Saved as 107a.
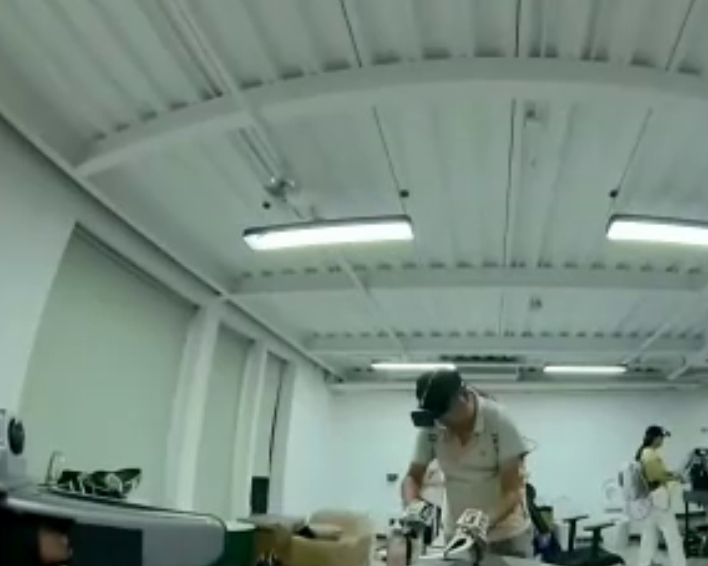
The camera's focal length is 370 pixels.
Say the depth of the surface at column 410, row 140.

2.20 m

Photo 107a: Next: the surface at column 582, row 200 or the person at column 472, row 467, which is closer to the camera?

the person at column 472, row 467

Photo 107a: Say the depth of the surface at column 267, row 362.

4.97 m

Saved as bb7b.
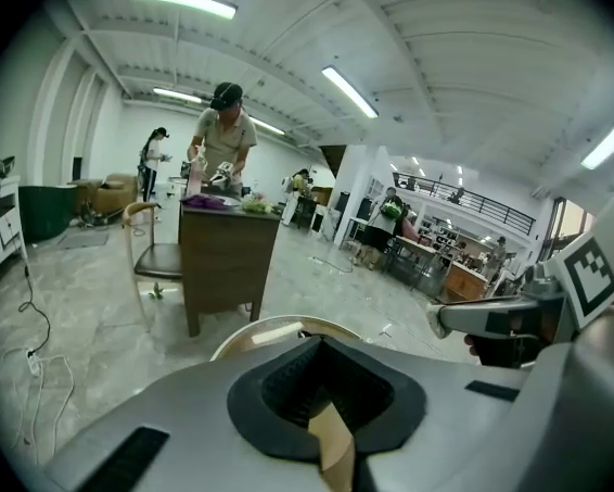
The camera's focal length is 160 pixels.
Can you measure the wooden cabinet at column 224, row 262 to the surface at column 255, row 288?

0.28 m

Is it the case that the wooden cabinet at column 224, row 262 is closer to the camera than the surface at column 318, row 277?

yes

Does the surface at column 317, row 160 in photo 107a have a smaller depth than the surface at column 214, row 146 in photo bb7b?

no

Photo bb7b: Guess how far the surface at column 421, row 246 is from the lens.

2.48 m

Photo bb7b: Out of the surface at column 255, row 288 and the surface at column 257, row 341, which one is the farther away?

the surface at column 255, row 288

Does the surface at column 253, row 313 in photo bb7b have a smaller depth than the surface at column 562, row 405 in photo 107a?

yes

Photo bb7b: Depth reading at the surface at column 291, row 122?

3.90 m

